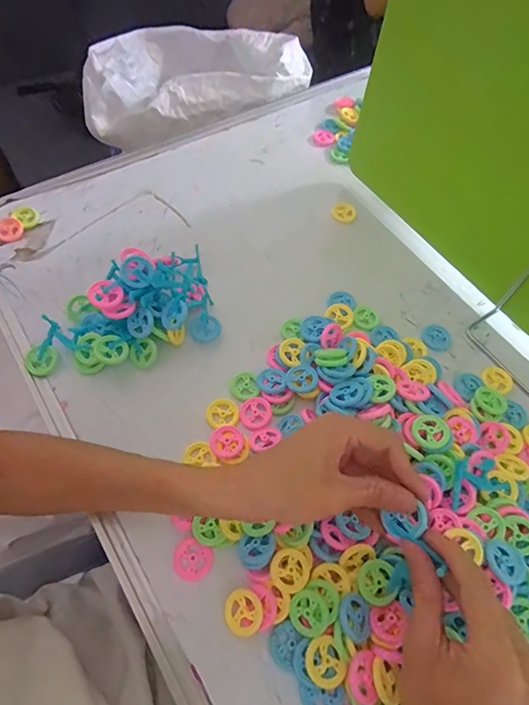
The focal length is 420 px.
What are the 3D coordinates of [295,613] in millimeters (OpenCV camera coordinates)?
(23, 189, 306)

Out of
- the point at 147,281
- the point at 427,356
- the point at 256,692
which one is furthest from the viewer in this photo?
the point at 427,356

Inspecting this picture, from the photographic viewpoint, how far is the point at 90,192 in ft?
1.745

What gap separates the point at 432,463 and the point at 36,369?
369 millimetres

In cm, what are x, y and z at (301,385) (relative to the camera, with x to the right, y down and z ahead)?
(3.4, 3.1, 39.1)

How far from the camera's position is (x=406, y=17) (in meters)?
0.412

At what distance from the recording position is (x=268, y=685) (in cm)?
29.1

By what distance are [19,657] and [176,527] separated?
13.0cm

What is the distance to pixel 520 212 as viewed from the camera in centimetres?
49.3

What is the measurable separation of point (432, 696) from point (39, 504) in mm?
279

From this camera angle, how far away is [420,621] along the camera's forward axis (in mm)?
246

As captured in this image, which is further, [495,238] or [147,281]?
[495,238]

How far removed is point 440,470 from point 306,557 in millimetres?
129

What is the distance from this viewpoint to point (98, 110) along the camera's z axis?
2.204 feet

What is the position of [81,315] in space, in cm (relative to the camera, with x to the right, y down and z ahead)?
(-18.7, -3.8, 43.1)

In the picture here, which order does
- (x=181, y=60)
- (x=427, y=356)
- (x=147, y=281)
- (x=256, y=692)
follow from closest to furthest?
(x=256, y=692)
(x=147, y=281)
(x=427, y=356)
(x=181, y=60)

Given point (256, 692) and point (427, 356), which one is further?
point (427, 356)

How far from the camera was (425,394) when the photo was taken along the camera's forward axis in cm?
37.6

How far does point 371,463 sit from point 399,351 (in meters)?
0.167

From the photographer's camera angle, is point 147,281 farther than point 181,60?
No

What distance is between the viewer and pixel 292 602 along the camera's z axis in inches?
12.18

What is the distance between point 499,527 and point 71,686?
342mm

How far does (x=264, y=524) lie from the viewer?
327mm
